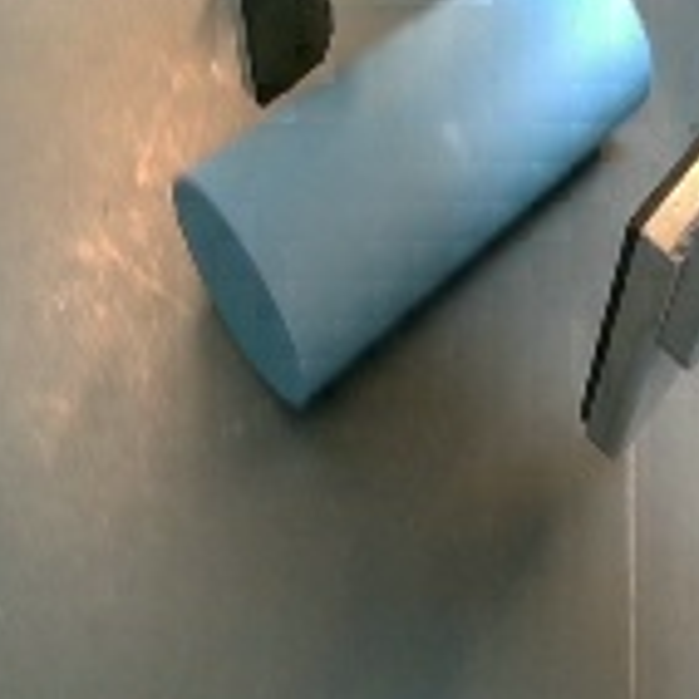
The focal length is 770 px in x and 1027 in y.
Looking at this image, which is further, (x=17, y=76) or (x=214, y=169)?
(x=17, y=76)

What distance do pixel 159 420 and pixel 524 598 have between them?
0.237ft

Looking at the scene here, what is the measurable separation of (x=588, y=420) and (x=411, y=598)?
4.2 cm

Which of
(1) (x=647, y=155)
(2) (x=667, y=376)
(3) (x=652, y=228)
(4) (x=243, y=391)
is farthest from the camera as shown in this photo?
(1) (x=647, y=155)

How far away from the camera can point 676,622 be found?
0.434ft

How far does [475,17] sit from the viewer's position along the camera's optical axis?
0.161 meters

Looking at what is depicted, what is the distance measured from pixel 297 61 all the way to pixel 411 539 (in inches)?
3.53

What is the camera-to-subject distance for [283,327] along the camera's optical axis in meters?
0.133

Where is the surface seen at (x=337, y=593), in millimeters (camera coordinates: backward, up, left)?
(-134, -32, 2)

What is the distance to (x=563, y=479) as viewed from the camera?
0.144m

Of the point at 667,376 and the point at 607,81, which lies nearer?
the point at 667,376

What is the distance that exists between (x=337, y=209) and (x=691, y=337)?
0.198 feet

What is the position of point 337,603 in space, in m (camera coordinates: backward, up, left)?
(-0.133, -0.033, 0.002)

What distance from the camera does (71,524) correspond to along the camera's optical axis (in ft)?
0.457

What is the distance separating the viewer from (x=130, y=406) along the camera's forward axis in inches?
5.91

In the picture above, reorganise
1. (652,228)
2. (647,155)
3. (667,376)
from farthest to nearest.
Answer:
(647,155) > (667,376) > (652,228)

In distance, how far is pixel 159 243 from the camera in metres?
0.168

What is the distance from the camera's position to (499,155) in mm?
147

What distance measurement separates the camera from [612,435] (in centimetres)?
13.8

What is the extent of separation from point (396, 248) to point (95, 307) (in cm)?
6.5

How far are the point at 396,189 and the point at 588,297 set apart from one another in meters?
0.052

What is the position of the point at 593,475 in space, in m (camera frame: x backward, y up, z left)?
(-0.145, -0.018, -0.047)

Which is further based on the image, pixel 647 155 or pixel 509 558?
pixel 647 155
